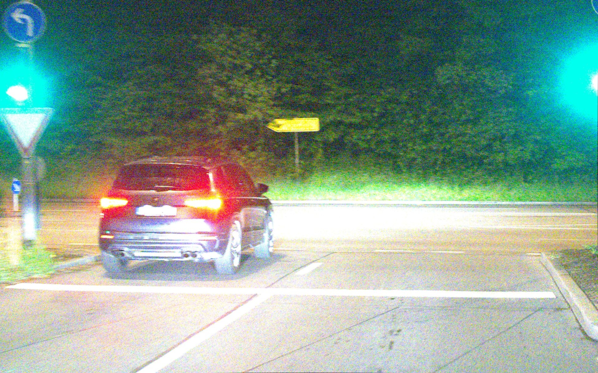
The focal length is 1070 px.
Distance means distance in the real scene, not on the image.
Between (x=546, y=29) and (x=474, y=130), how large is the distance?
4.58 m

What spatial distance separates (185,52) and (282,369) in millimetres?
36187

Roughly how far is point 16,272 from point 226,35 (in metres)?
28.9

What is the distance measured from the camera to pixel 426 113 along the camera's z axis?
41472 millimetres

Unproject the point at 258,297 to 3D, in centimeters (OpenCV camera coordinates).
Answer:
(-43, 128, 1195)

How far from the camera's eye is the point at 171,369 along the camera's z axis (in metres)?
7.86

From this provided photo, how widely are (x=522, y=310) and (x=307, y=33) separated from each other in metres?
36.3

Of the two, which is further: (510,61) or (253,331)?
(510,61)

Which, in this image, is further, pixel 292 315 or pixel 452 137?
pixel 452 137

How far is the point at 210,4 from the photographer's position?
45192 mm

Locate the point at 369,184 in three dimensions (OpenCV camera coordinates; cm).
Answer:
(270, 6, 3962)

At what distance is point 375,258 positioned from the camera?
1686 cm

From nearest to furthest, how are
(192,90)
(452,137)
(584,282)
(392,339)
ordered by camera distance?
(392,339), (584,282), (452,137), (192,90)

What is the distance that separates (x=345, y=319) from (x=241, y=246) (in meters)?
3.83

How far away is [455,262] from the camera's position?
16.2 metres

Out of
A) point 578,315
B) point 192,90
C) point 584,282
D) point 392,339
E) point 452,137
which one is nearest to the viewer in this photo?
point 392,339

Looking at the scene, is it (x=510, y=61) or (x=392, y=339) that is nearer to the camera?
(x=392, y=339)

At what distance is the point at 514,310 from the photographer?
36.4 ft

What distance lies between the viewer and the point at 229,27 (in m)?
44.3

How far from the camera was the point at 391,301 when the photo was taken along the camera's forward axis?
11.8m

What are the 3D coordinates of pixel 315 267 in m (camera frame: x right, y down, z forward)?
(0.27, 1.22, 15.51)

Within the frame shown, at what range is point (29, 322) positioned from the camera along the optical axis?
33.1 feet

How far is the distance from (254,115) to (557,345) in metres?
32.8
